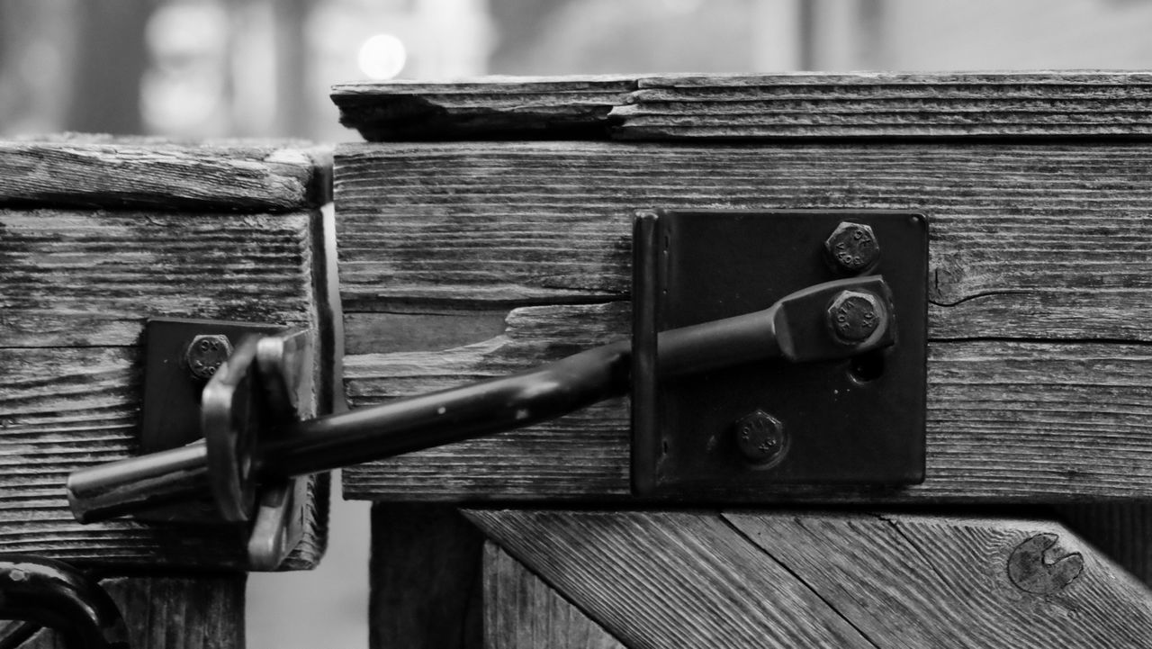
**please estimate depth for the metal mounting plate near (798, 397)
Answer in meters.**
0.464

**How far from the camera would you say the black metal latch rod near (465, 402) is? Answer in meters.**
0.421

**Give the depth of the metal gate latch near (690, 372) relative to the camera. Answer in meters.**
0.443

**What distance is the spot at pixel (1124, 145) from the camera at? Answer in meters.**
0.467

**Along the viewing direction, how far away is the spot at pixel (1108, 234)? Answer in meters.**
0.468

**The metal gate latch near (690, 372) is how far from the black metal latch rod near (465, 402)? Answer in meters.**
0.078

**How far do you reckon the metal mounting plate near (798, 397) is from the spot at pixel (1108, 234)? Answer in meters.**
0.126

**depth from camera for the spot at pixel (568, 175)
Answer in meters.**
0.471

